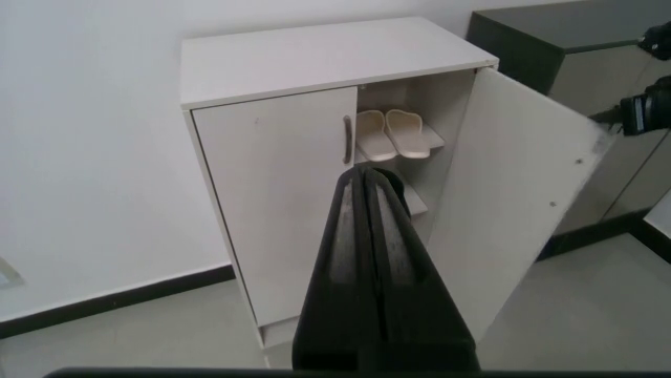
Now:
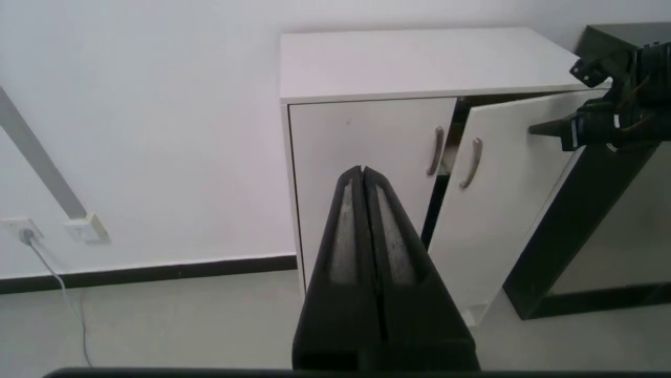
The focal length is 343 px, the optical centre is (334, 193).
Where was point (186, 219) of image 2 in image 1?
[111, 245]
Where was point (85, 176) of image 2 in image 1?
out of view
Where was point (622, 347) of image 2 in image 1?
[545, 294]
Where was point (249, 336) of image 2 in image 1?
[199, 354]
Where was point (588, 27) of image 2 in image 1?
[474, 13]
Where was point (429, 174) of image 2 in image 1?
[345, 163]
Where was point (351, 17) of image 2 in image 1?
[253, 18]
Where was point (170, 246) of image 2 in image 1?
[98, 276]
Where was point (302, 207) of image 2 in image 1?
[226, 212]
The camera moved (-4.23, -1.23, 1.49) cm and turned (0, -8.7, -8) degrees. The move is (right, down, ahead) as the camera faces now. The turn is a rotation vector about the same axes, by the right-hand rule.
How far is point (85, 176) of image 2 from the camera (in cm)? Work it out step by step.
Match in image 1: out of view, so can't triangulate
Depth by eye ~ 83.1 cm
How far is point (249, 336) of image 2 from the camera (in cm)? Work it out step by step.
Match in image 1: (199, 354)
Lens distortion: small
Without the rotation = (199, 354) rotated by (0, 8.7, 8) degrees = (236, 330)
Parallax in x = 236 - 249 = -13 px
Pixels from centre = 236 - 334 = -98 px
Depth = (focal length * move right - pixels from centre * move ahead) / parallax = (343 * (-4.23) - (-98) * 1.49) / (-13) = (-1450.89 - (-146.02)) / (-13) = -1304.87 / (-13) = 100.4 cm
